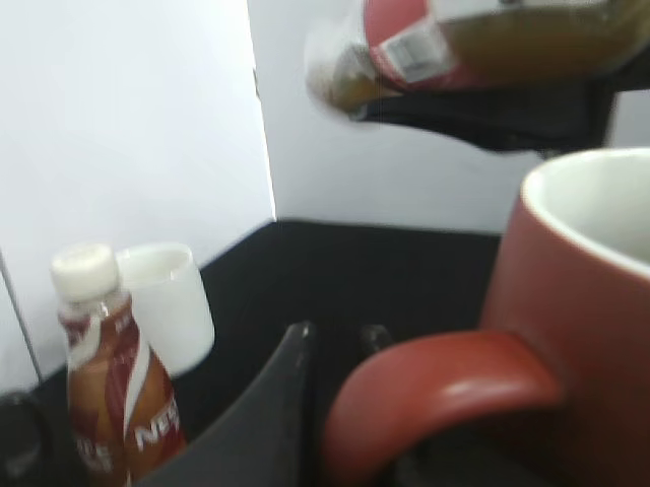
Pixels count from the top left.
The 3D distance between the Nescafe bottle located at (101,374) and pixel (412,338) comes to 26.4 centimetres.
As far as I can tell, pixel (180,352) is 41.8 centimetres from the camera.
Along the camera's viewing axis, the Nescafe bottle located at (101,374) is 26.5 centimetres out.
The scene depth at pixel (412,338) is 44.2 centimetres.
